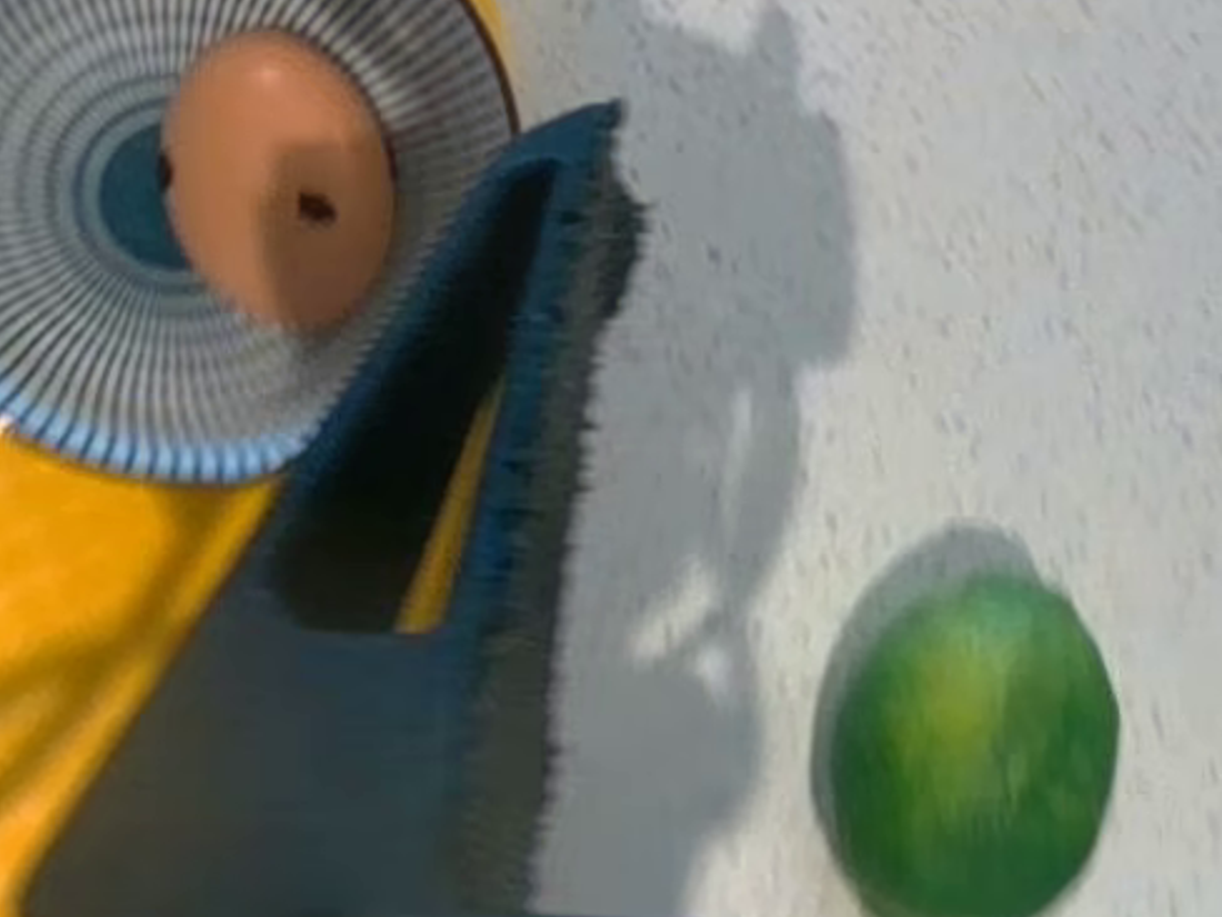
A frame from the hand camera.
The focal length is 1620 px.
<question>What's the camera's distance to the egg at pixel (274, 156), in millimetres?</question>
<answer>From the viewpoint of this photo, the egg at pixel (274, 156) is 292 mm away.</answer>
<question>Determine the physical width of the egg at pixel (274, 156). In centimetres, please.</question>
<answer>In reality, the egg at pixel (274, 156) is 4.1 cm wide.</answer>
